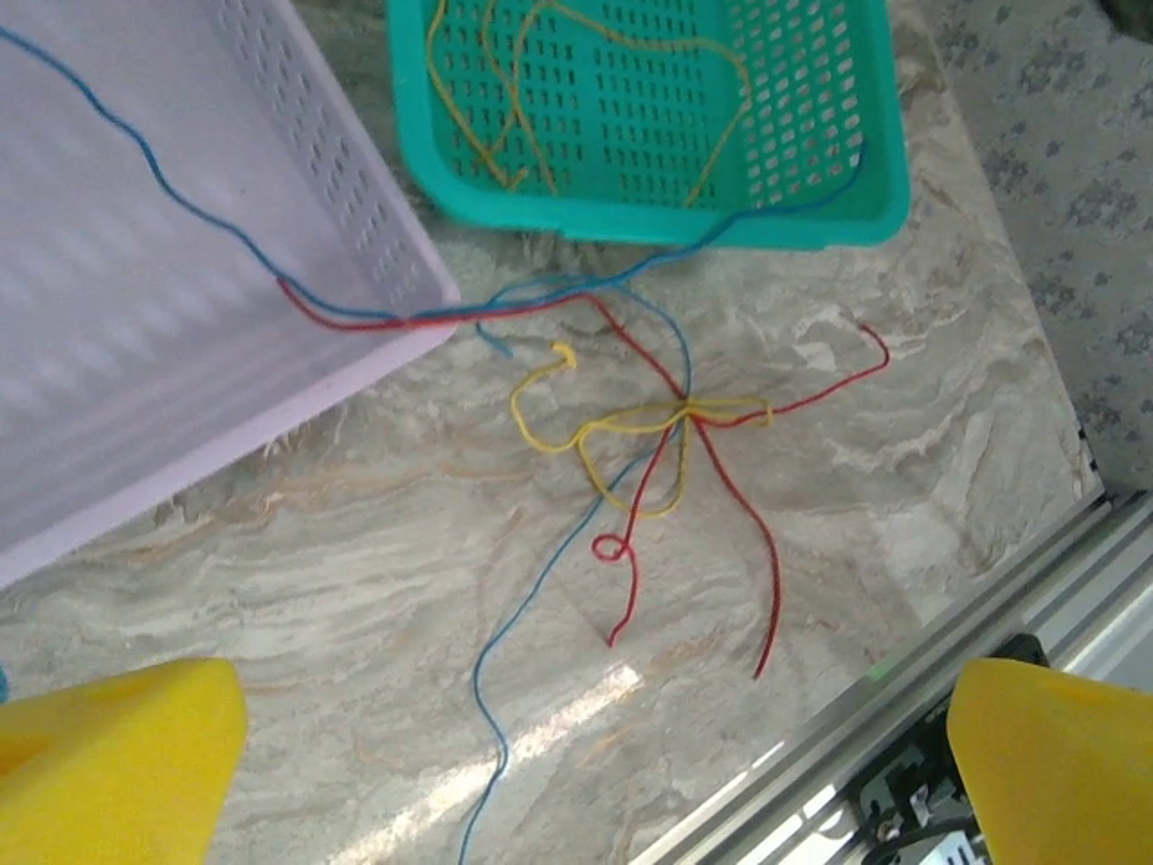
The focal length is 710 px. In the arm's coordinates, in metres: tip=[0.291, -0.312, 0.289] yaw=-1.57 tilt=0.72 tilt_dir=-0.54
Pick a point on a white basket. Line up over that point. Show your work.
White basket: pixel (157, 359)
Where the gripper would land: (362, 589)
Offset right in the image ≈ -0.093 m
Offset up in the image ≈ 0.102 m
Image right, in the arm's axes = (cos(yaw), sin(yaw)) = (cos(-1.57), sin(-1.57)) = (0.001, -1.000)
Image up, in the arm's axes = (-sin(yaw), cos(yaw)) = (1.000, 0.001)
Move = offset right · image right + offset up · image up = -0.093 · (0.001, -1.000) + 0.102 · (1.000, 0.001) = (0.102, 0.093) m
Target = tip + move = (0.291, -0.312) + (0.102, 0.093) = (0.393, -0.219) m
Length of the move = √(0.102² + 0.093²) = 0.138 m
Lined up before moving (within 0.02 m)? 0.138 ≥ 0.02, so no
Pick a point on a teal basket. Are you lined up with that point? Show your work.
Teal basket: pixel (626, 118)
Where the gripper would land: (362, 589)
Offset right in the image ≈ 0.136 m
Offset up in the image ≈ 0.273 m
Image right, in the arm's axes = (cos(yaw), sin(yaw)) = (cos(-1.57), sin(-1.57)) = (0.001, -1.000)
Image up, in the arm's axes = (-sin(yaw), cos(yaw)) = (1.000, 0.001)
Move = offset right · image right + offset up · image up = 0.136 · (0.001, -1.000) + 0.273 · (1.000, 0.001) = (0.273, -0.136) m
Target = tip + move = (0.291, -0.312) + (0.273, -0.136) = (0.564, -0.448) m
Length of the move = √(0.273² + (-0.136)²) = 0.305 m
Lined up (within 0.02 m)? 0.305 ≥ 0.02, so no
